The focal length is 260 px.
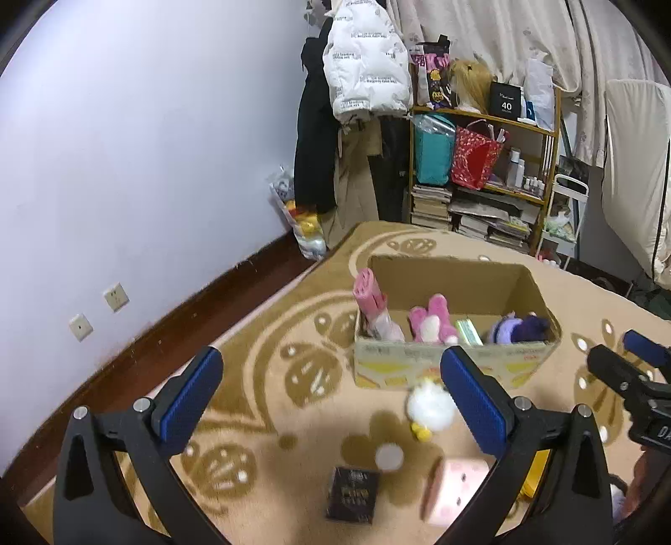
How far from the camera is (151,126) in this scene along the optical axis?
650mm

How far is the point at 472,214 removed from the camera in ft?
3.57

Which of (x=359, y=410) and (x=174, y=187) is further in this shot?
(x=174, y=187)

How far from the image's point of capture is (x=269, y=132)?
108.2 cm

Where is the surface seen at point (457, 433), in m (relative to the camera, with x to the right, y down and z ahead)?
(0.151, 0.192, 0.241)

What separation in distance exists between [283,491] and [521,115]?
136.4 cm

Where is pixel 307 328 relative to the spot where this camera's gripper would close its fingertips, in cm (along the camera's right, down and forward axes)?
(-4.0, 5.3, 28.2)

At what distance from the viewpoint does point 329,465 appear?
8.88 inches

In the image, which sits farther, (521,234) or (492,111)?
(521,234)

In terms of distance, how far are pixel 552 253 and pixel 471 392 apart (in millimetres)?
1472

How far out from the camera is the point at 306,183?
1100mm

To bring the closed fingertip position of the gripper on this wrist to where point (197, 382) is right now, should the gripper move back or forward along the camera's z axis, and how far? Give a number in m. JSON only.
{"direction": "back", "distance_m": 0.051}

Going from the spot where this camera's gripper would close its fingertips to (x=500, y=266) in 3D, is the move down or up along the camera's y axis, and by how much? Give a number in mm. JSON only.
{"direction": "up", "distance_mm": 45}

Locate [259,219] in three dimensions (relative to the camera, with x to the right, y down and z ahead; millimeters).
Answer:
(-358, -273, 1235)

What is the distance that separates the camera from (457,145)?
0.90m

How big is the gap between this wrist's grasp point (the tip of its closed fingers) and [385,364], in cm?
15.9

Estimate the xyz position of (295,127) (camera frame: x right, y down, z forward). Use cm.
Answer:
(-19.0, -75.8, 117.6)

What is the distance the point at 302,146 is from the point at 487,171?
0.81 meters

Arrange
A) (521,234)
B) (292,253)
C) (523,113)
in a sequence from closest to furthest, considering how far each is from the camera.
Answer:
(523,113) → (521,234) → (292,253)

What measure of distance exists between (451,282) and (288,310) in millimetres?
274

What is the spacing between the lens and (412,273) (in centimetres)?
35.4

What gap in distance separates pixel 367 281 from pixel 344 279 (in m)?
0.25

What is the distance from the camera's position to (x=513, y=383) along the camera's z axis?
262mm

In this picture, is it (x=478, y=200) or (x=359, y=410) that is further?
(x=478, y=200)

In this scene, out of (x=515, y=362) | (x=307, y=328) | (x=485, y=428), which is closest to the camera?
(x=485, y=428)

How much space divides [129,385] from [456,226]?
1.67 m

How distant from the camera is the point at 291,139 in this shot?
119.1 centimetres
